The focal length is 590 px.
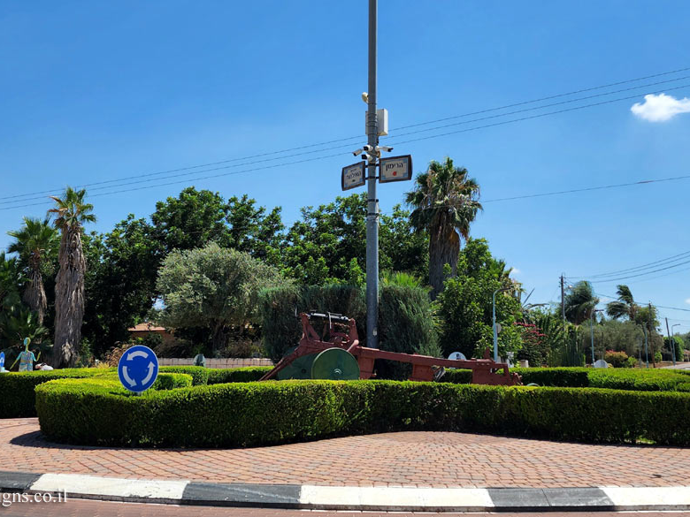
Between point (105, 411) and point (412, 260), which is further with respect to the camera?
point (412, 260)

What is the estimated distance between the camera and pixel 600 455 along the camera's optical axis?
27.8 feet

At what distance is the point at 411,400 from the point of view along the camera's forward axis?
11.2m

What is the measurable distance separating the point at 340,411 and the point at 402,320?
10243 mm

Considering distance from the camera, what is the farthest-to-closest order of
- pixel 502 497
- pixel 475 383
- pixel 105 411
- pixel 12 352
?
pixel 12 352, pixel 475 383, pixel 105 411, pixel 502 497

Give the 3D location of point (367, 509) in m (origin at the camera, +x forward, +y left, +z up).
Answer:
(5.98, -0.23, -2.53)

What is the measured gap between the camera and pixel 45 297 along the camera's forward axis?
121 ft

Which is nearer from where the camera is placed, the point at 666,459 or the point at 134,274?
the point at 666,459

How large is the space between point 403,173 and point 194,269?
20620 millimetres

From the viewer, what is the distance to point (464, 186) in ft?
106

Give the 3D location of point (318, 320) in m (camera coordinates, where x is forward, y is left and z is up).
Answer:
(22.08, 0.98, -2.30)

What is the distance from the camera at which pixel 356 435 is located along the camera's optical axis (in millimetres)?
10566

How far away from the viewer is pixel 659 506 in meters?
5.97

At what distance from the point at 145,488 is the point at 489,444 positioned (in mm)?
5419

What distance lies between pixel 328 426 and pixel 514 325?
2123 cm

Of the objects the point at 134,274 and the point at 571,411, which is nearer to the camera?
the point at 571,411

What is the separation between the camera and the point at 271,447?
913 centimetres

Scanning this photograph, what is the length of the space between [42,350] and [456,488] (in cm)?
3330

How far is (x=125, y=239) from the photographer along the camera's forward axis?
40.1m

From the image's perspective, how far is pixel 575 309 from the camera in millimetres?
76197

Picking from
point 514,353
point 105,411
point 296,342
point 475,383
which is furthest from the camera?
point 514,353

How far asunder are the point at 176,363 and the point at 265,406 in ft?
71.8

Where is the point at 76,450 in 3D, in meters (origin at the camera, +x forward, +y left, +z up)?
(8.75, 3.85, -2.76)
